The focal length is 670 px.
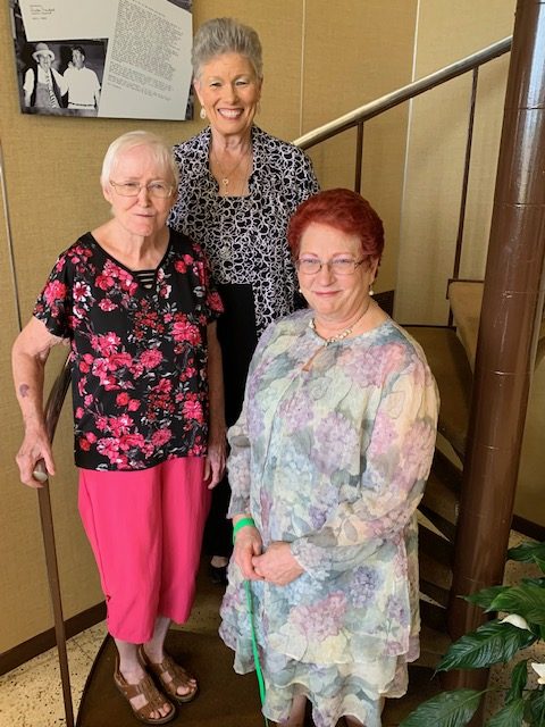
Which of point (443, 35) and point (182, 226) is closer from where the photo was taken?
point (182, 226)

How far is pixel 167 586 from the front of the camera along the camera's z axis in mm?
1864

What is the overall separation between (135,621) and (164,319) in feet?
2.68

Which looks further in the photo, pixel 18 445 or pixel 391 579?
pixel 18 445

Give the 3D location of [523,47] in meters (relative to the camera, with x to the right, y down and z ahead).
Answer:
(0.52, -0.66, 1.39)

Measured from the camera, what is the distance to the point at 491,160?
326cm

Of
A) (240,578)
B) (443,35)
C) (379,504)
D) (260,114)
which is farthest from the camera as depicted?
(443,35)

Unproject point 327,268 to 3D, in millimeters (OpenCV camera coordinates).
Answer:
(113, -195, 1380)

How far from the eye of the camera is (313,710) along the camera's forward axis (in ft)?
5.16

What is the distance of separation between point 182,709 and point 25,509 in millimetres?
812

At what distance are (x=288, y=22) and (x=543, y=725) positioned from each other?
2576 millimetres

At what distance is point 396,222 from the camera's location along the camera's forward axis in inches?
145

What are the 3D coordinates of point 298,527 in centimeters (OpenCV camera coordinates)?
(6, 35, 145)

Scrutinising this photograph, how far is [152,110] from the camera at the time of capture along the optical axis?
2.27m

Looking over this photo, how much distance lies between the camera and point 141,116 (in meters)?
2.25

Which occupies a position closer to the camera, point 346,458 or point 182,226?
point 346,458

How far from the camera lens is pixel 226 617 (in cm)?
167

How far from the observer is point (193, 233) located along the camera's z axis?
1866mm

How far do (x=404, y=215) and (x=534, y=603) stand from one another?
264 centimetres

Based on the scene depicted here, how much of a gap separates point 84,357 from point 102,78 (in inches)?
40.4

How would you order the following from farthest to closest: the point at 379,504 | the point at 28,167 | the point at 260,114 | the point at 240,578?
the point at 260,114 → the point at 28,167 → the point at 240,578 → the point at 379,504

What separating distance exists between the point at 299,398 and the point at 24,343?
668 millimetres

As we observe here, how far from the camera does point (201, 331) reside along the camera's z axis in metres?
1.68
